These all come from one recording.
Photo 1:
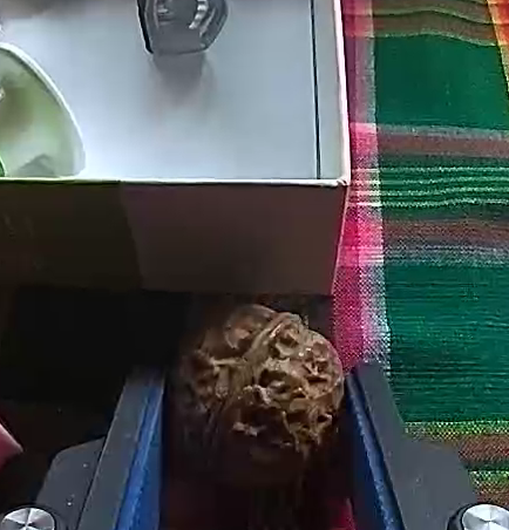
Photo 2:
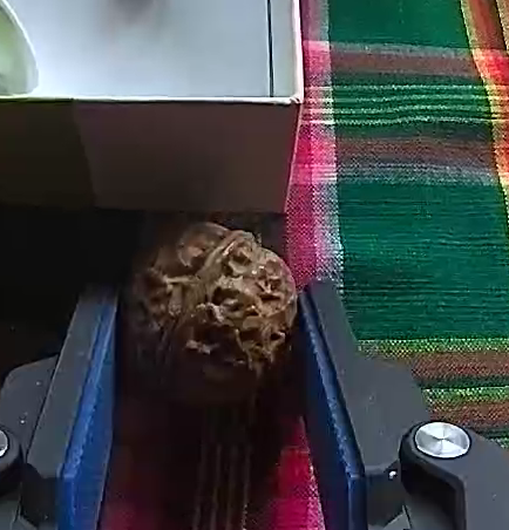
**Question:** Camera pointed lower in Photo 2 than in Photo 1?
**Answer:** yes

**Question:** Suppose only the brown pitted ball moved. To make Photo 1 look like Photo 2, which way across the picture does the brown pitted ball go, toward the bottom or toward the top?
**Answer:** toward the top

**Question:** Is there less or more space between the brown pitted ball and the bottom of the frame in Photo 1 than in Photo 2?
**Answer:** less

